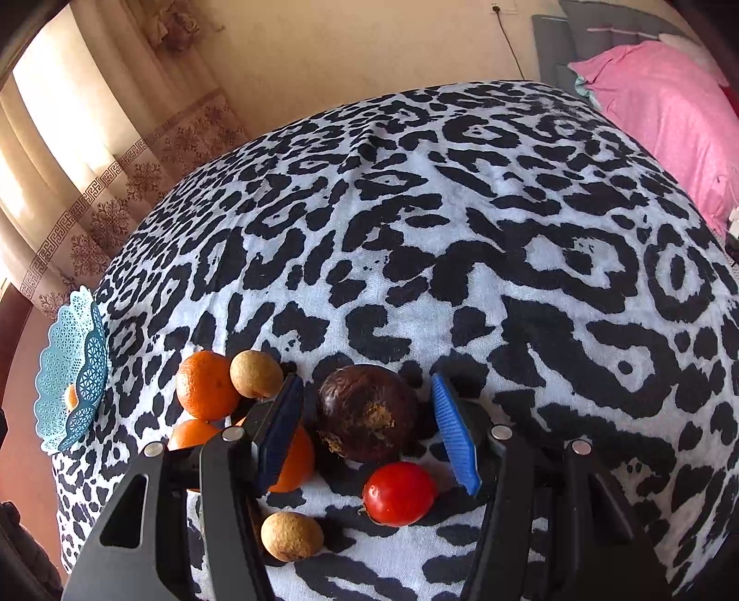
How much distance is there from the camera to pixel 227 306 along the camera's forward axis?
0.634 feet

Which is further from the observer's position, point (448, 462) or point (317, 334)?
point (317, 334)

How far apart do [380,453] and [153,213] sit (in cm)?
53.8

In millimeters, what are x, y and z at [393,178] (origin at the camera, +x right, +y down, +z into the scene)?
(21, -98, 205)

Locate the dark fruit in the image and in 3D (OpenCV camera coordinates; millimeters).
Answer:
[367,412], at (0, 41, 104)

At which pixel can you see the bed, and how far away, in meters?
(462, 194), 0.176 meters

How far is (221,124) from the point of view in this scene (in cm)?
119.4

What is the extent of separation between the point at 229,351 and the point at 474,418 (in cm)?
15.5

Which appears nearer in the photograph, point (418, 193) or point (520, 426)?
point (520, 426)

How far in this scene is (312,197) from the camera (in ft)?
0.735

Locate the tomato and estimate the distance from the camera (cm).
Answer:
[400,493], 8.5 cm

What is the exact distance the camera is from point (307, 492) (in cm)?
11.3

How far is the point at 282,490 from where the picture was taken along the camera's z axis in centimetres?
10.3

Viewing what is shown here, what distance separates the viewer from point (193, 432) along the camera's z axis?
0.117 metres

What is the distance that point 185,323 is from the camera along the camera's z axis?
0.201 metres

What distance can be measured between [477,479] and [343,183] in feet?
0.712

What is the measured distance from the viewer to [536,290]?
127 millimetres

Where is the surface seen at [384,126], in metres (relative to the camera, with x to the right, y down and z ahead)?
(0.019, -0.199, 0.272)

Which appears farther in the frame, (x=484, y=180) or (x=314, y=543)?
(x=484, y=180)

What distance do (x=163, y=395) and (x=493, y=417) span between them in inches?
8.76
